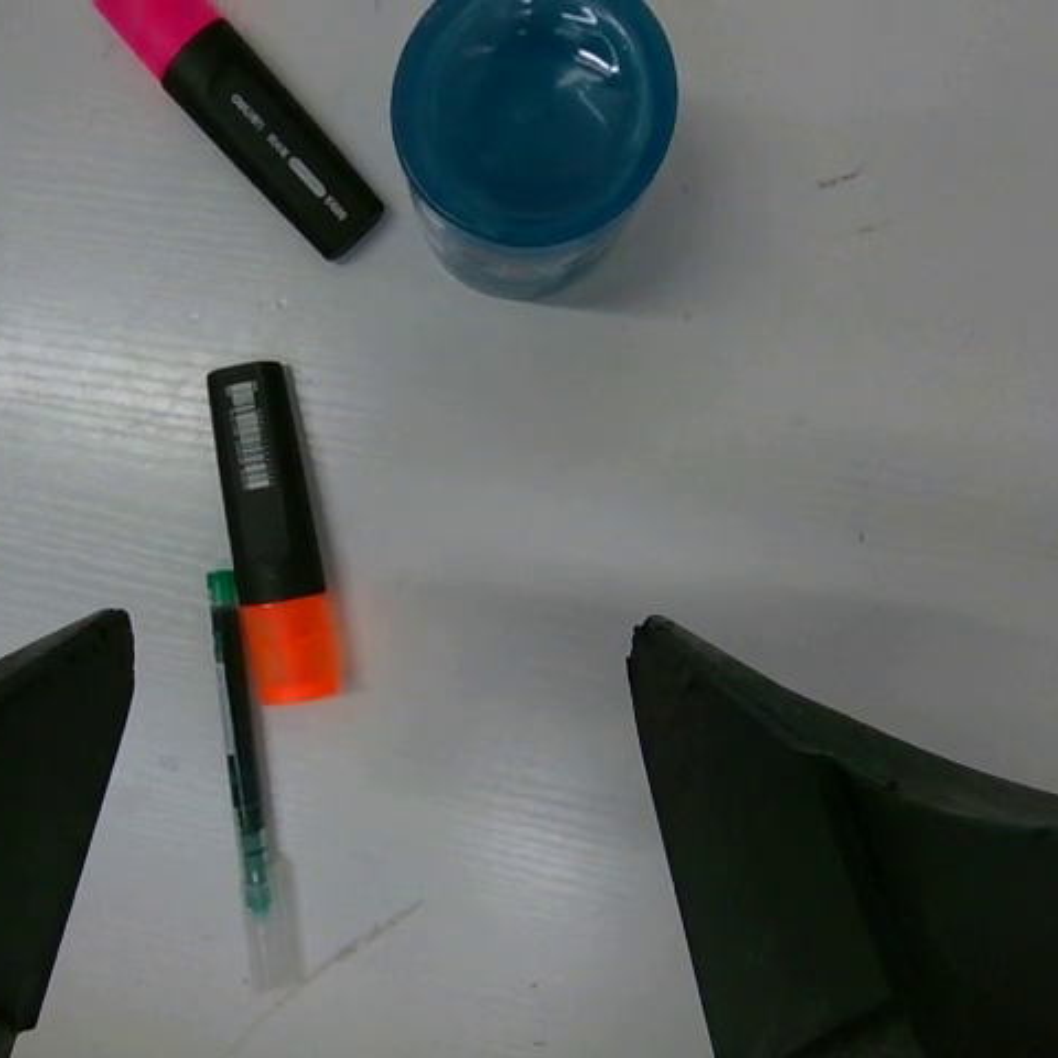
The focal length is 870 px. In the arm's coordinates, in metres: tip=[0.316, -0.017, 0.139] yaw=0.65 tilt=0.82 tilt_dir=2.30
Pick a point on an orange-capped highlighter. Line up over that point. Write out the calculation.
Orange-capped highlighter: pixel (283, 589)
Where the gripper would land: (429, 564)
Gap right in the image ≈ -0.043 m
Gap up in the image ≈ -0.007 m
Image right, in the arm's axes = (cos(yaw), sin(yaw)) = (cos(0.65), sin(0.65)) = (0.796, 0.605)
Image up, in the arm's axes = (-sin(yaw), cos(yaw)) = (-0.605, 0.796)
Move = gap right × image right + gap up × image up = -0.043 × (0.796, 0.605) + (-0.007) × (-0.605, 0.796) = (-0.030, -0.032) m
New position = tip + move = (0.316, -0.017) + (-0.030, -0.032) = (0.286, -0.049) m
Length of the move = √((-0.030)² + (-0.032)²) = 0.044 m
Already lined up (within 0.02 m)? 0.044 ≥ 0.02, so no
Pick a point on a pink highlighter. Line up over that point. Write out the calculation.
Pink highlighter: pixel (184, 42)
Where the gripper would land: (429, 564)
Gap right in the image ≈ -0.071 m
Gap up in the image ≈ 0.153 m
Image right, in the arm's axes = (cos(yaw), sin(yaw)) = (cos(0.65), sin(0.65)) = (0.796, 0.605)
Image up, in the arm's axes = (-sin(yaw), cos(yaw)) = (-0.605, 0.796)
Move = gap right × image right + gap up × image up = -0.071 × (0.796, 0.605) + 0.153 × (-0.605, 0.796) = (-0.149, 0.079) m
New position = tip + move = (0.316, -0.017) + (-0.149, 0.079) = (0.167, 0.062) m
Length of the move = √((-0.149)² + 0.079²) = 0.169 m
Already lined up (within 0.02 m)? 0.169 ≥ 0.02, so no
